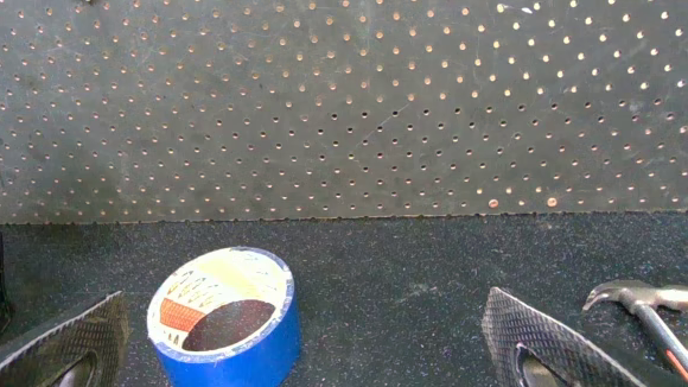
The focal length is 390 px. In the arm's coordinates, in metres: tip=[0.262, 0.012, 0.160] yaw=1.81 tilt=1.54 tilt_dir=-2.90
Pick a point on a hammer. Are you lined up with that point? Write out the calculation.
Hammer: at (641, 302)
Where the gripper would land, going straight down: below the image
Gap right in the image ≈ 0.203 m
Gap up in the image ≈ 0.107 m
Image right, in the arm's axes = (cos(yaw), sin(yaw)) = (cos(1.81), sin(1.81)) = (-0.237, 0.972)
Image up, in the arm's axes = (-sin(yaw), cos(yaw)) = (-0.972, -0.237)
Move = gap right × image right + gap up × image up = 0.203 × (-0.237, 0.972) + 0.107 × (-0.972, -0.237) = (-0.152, 0.172) m
Target = tip + move = (0.262, 0.012) + (-0.152, 0.172) = (0.110, 0.184) m
Distance to move = √((-0.152)² + 0.172²) = 0.230 m
Lined up (within 0.02 m)? 0.230 ≥ 0.02, so no
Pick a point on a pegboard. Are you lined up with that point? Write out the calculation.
Pegboard: at (403, 102)
Where the gripper would land, going straight down: below the image
Gap right in the image ≈ 0.073 m
Gap up in the image ≈ 0.236 m
Image right, in the arm's axes = (cos(yaw), sin(yaw)) = (cos(1.81), sin(1.81)) = (-0.237, 0.972)
Image up, in the arm's axes = (-sin(yaw), cos(yaw)) = (-0.972, -0.237)
Move = gap right × image right + gap up × image up = 0.073 × (-0.237, 0.972) + 0.236 × (-0.972, -0.237) = (-0.247, 0.015) m
Target = tip + move = (0.262, 0.012) + (-0.247, 0.015) = (0.015, 0.027) m
Distance to move = √((-0.247)² + 0.015²) = 0.247 m
Lined up (within 0.02 m)? 0.247 ≥ 0.02, so no
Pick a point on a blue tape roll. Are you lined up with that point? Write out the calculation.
Blue tape roll: at (223, 317)
Where the gripper would land, going straight down: below the image
Gap right in the image ≈ -0.076 m
Gap up in the image ≈ 0.124 m
Image right, in the arm's axes = (cos(yaw), sin(yaw)) = (cos(1.81), sin(1.81)) = (-0.237, 0.972)
Image up, in the arm's axes = (-sin(yaw), cos(yaw)) = (-0.972, -0.237)
Move = gap right × image right + gap up × image up = -0.076 × (-0.237, 0.972) + 0.124 × (-0.972, -0.237) = (-0.103, -0.103) m
Target = tip + move = (0.262, 0.012) + (-0.103, -0.103) = (0.159, -0.091) m
Distance to move = √((-0.103)² + (-0.103)²) = 0.146 m
Lined up (within 0.02 m)? 0.146 ≥ 0.02, so no
